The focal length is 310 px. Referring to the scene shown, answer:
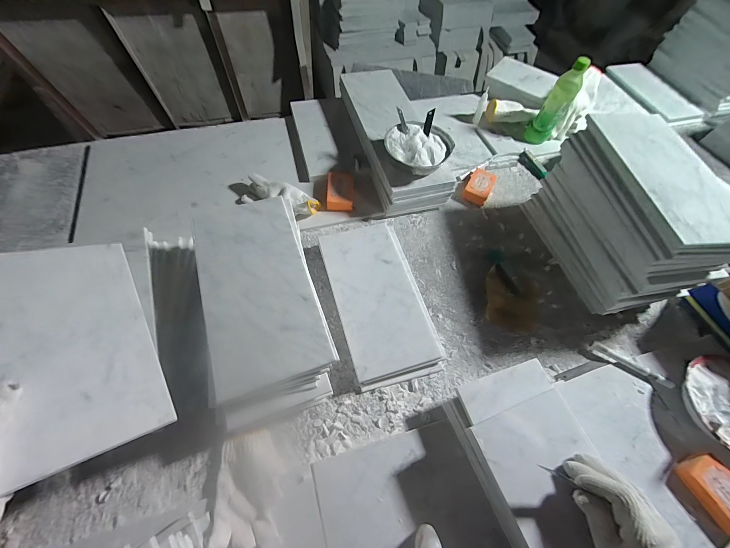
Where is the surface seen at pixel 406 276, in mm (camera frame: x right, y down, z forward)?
(82, 4, 610)

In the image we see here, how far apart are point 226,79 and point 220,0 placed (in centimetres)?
34.7

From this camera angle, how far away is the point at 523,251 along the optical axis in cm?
70.4

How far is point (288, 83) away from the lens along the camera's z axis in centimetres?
172.1

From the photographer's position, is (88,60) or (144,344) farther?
(88,60)

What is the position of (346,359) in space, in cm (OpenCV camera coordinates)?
(-3.3, 15.1, 54.1)

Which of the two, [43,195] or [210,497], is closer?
[210,497]

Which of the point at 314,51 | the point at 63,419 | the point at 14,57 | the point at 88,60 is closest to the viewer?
the point at 63,419

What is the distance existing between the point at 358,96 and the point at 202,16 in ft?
3.451

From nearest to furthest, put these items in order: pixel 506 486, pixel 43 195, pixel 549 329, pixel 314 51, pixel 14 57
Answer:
pixel 506 486
pixel 549 329
pixel 43 195
pixel 14 57
pixel 314 51

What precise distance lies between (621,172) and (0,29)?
88.50 inches

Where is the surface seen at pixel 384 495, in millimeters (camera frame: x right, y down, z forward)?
(29, 328, 455)

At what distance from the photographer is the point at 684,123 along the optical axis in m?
1.124

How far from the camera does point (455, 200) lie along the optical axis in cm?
77.4

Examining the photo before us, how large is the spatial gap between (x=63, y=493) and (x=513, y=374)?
2.256ft

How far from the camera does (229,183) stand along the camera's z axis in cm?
76.6

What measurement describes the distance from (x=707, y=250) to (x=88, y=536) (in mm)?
951

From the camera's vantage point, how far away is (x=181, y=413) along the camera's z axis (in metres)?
0.487

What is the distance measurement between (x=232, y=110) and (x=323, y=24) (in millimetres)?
685

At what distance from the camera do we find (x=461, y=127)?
0.921 metres

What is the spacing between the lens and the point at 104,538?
0.420 m

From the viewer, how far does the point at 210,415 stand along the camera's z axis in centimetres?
48.8

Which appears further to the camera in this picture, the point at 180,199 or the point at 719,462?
the point at 180,199
